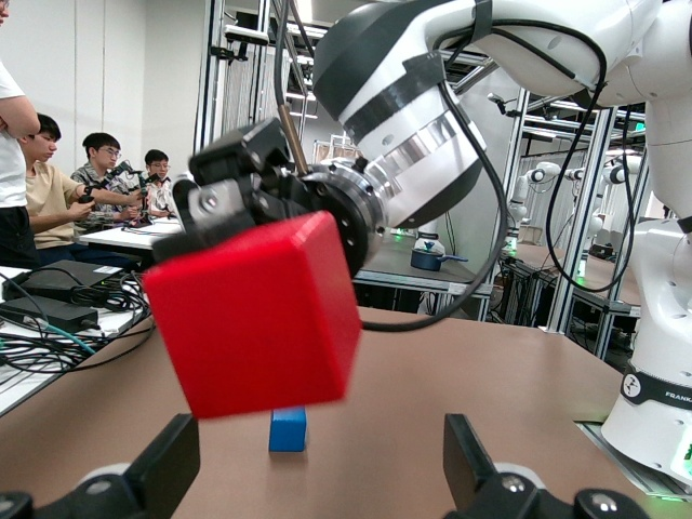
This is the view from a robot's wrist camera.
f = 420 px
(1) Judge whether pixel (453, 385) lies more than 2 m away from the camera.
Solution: no
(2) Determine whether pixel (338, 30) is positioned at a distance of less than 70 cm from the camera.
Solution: yes
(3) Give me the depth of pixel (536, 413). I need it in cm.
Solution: 83.1 cm
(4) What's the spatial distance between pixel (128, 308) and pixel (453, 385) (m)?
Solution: 0.854 m
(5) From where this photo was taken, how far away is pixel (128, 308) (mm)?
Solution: 1112 mm
